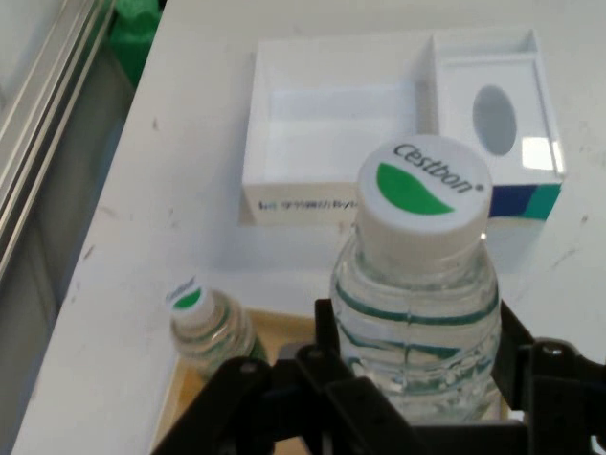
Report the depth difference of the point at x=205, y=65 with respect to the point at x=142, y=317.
17.0 cm more distance.
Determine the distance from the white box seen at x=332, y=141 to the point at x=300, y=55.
~10.6 cm
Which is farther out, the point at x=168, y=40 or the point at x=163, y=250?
the point at x=168, y=40
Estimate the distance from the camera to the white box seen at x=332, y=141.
About 67.0 cm from the camera.
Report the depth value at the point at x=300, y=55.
I'd say 67.1 cm.
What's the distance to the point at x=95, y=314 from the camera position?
It's 60.0 cm away.
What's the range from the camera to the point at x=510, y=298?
That's 55.1 cm.
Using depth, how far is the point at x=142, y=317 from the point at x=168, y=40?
The distance is about 40.1 cm.
